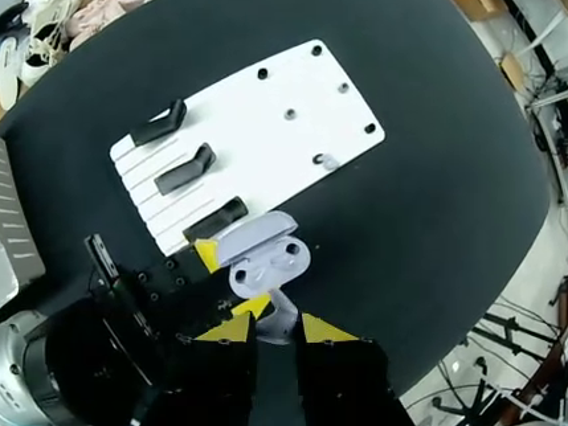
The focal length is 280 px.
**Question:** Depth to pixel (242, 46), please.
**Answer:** ~30.7 cm

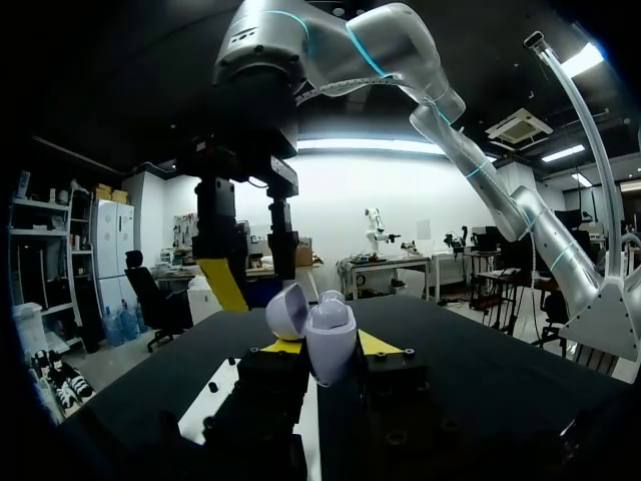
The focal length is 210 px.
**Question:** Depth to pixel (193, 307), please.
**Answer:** ~181.8 cm

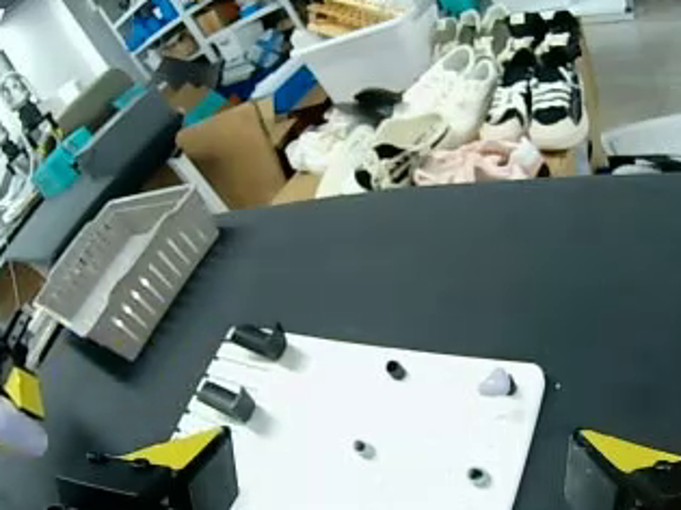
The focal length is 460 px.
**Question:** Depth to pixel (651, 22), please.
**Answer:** ~188.9 cm

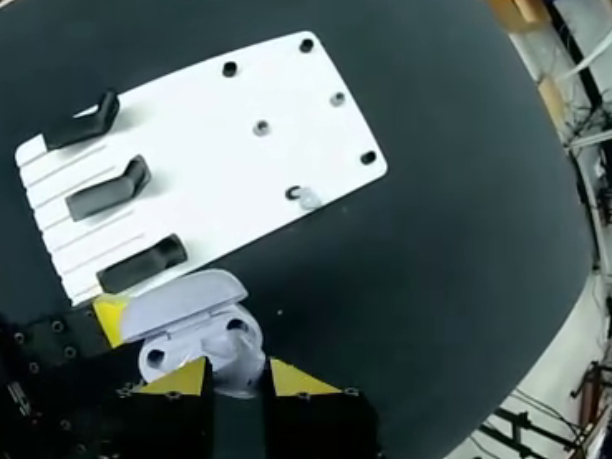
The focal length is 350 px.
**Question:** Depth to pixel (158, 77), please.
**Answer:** ~26.5 cm

